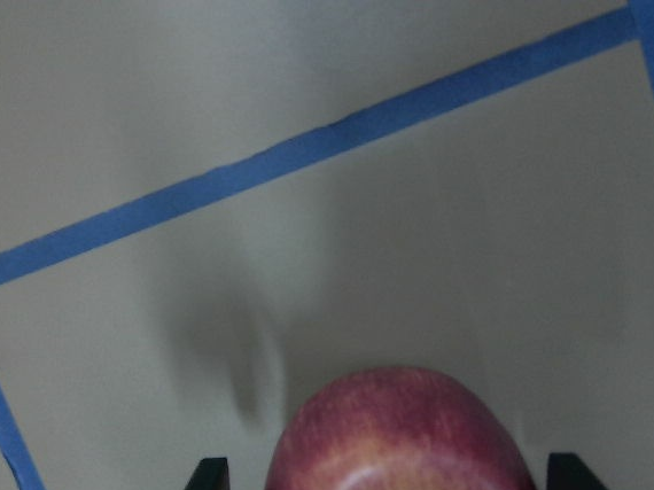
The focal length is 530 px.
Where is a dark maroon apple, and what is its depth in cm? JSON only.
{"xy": [395, 461], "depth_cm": 13.1}
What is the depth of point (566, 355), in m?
0.16
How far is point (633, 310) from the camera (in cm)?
15.7
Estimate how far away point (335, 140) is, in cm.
15.6
